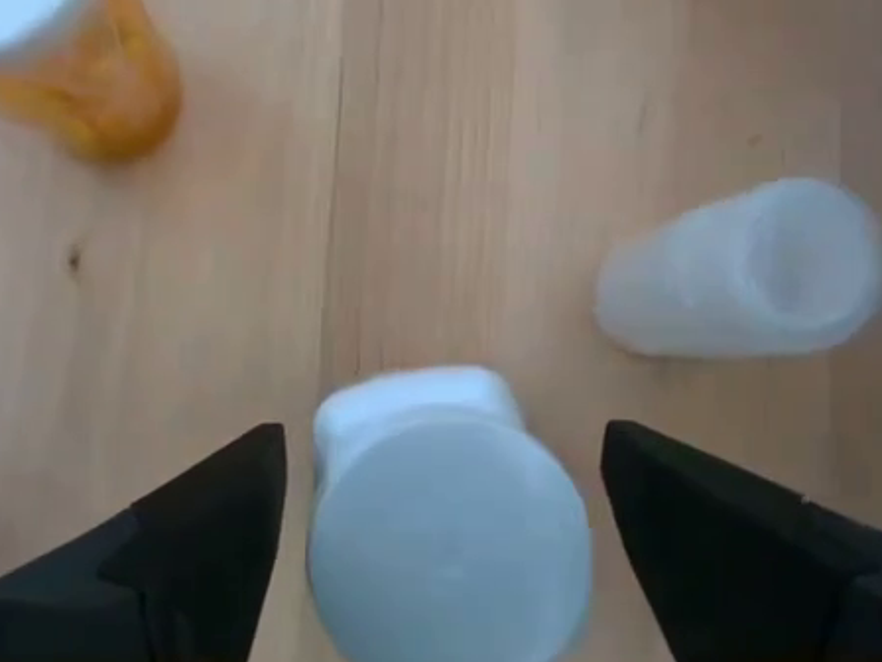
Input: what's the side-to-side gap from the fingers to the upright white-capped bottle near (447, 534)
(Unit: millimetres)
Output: 4 mm left
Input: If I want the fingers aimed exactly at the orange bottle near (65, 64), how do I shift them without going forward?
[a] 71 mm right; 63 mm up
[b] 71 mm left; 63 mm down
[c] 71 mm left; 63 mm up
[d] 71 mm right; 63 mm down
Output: [c]
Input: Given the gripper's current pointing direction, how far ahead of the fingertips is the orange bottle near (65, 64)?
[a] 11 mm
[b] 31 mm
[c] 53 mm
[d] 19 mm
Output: [b]
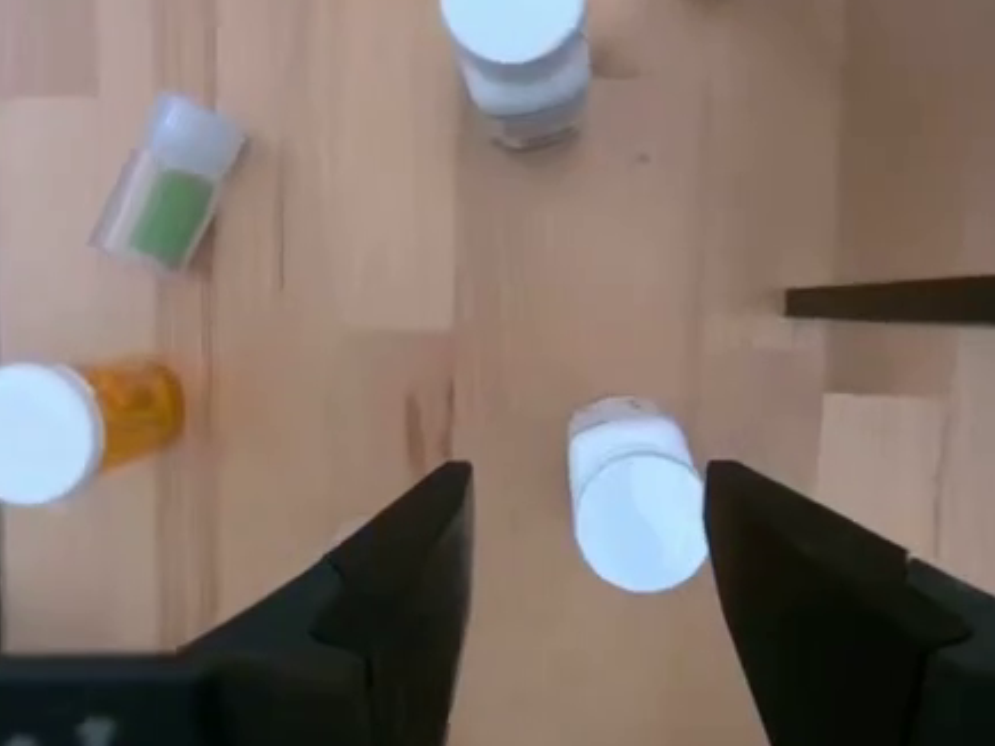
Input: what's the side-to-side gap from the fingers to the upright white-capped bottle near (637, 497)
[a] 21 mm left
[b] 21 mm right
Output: [b]
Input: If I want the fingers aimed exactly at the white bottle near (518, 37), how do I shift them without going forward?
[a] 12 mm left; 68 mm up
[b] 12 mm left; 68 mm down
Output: [a]
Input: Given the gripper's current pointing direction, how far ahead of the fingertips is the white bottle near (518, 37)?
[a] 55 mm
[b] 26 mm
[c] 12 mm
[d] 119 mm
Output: [d]
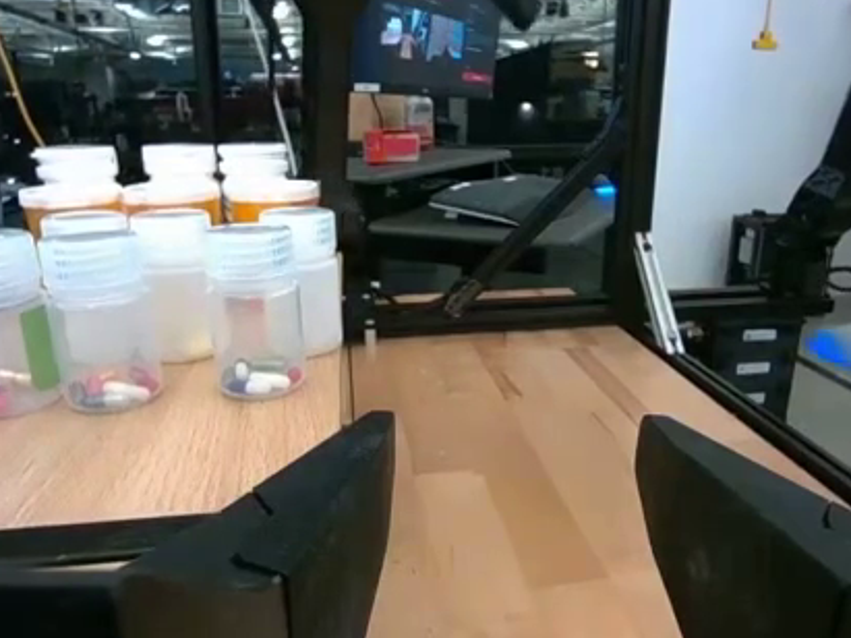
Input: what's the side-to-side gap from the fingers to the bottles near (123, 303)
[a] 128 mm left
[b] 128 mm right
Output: [a]
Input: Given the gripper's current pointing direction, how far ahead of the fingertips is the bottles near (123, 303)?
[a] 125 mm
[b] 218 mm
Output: [a]
